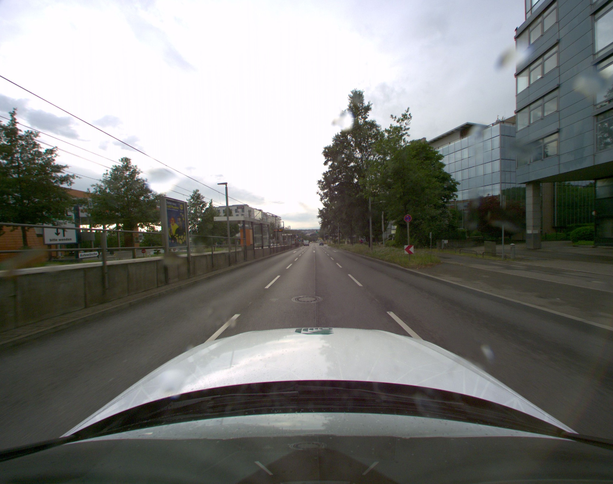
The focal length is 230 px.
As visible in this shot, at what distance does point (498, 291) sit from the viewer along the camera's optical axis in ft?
21.5

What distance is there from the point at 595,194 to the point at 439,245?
1349 cm

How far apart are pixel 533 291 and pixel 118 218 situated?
1451 inches

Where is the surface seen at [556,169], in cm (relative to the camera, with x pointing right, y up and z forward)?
(1959, 561, 1828)

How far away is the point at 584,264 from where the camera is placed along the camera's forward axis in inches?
485

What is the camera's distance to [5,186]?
1776cm

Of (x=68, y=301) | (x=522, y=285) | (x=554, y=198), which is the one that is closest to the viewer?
(x=68, y=301)

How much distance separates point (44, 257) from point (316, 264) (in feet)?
125

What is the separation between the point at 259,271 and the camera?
12401 mm

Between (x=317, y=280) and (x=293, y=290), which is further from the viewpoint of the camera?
(x=317, y=280)

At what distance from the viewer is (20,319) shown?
4.15 m

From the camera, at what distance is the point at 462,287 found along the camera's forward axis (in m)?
7.35

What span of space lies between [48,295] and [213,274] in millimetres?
6142

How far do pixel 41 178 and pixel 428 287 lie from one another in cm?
3216

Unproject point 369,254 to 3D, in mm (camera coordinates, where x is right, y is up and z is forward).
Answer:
(5446, -1285, 21103)

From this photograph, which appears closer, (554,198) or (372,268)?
(372,268)

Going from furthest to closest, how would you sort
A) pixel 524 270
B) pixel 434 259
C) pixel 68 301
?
pixel 434 259
pixel 524 270
pixel 68 301

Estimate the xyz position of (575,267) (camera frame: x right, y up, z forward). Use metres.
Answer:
(12.89, -1.27, 11.16)

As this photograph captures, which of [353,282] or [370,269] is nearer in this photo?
[353,282]

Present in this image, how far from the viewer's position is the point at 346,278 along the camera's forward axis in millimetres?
9565

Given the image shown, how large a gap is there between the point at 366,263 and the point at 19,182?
2895 centimetres

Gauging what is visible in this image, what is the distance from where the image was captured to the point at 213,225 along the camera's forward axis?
193 ft

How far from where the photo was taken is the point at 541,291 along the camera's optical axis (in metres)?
6.46
